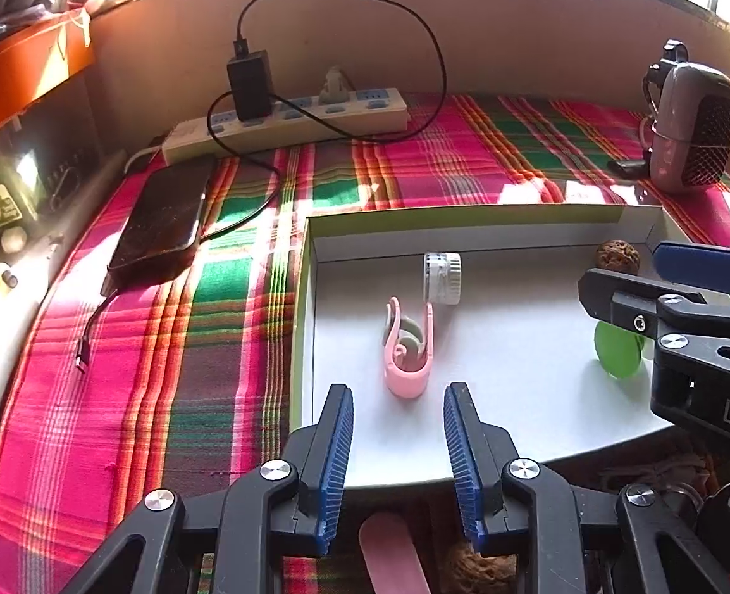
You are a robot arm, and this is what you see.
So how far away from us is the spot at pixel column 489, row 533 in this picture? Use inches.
Somewhere near 2.5 inches.
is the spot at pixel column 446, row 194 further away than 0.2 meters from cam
Yes.
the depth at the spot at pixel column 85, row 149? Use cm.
The camera is 36.8 centimeters from the spot at pixel column 85, row 149.
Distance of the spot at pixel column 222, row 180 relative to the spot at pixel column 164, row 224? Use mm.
Around 84 millimeters.
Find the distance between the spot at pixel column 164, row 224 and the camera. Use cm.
That's 26.3 centimeters.
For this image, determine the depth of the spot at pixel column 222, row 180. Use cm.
32.7 centimeters.
